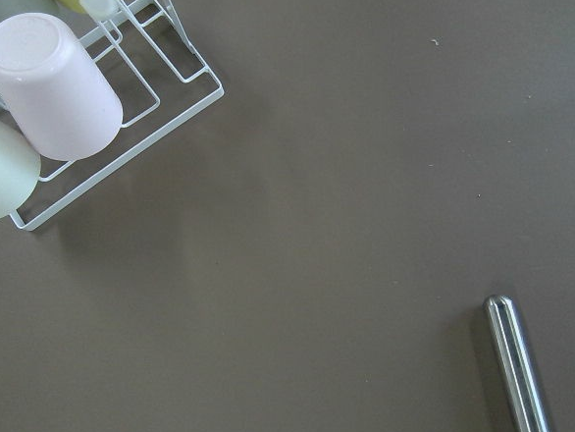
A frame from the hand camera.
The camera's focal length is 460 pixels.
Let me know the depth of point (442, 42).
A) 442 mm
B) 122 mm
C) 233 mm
A)
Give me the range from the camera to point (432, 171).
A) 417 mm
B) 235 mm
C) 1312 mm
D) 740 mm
A)
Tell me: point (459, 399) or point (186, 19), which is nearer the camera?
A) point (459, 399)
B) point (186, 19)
A)
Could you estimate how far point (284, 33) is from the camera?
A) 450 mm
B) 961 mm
A)
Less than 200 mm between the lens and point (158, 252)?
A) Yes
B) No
B)
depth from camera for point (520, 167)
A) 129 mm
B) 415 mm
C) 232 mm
B)
